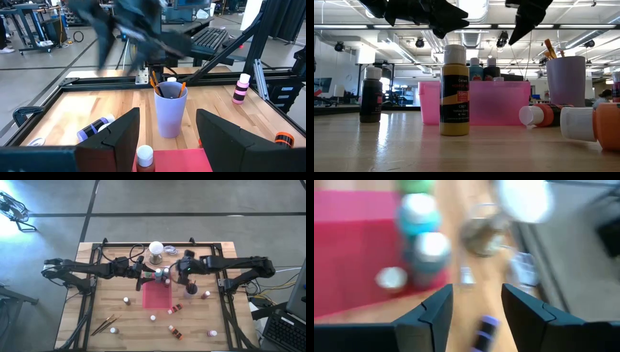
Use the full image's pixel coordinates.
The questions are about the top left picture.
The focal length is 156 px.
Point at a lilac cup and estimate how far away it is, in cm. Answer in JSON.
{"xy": [171, 112], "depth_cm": 35.0}
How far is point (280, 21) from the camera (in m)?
3.637
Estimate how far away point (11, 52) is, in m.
3.533
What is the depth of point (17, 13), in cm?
301.5
